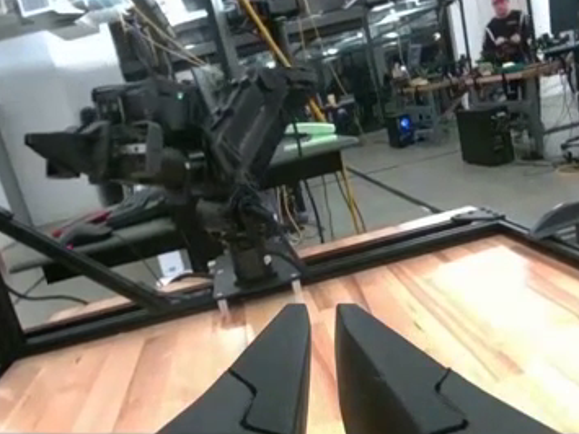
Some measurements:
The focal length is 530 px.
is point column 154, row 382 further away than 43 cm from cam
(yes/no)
yes
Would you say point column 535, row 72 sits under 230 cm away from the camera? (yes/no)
no
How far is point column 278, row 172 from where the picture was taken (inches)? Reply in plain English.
Point column 278, row 172 lies at roughly 43.1 in from the camera.
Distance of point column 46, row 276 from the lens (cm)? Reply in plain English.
The estimated depth of point column 46, row 276 from the camera is 86.4 cm.
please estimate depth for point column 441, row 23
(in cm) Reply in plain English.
Point column 441, row 23 appears at a camera distance of 528.5 cm.
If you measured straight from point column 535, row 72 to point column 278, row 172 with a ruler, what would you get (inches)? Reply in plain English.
Straight-line distance, point column 535, row 72 to point column 278, row 172: 153.8 in.
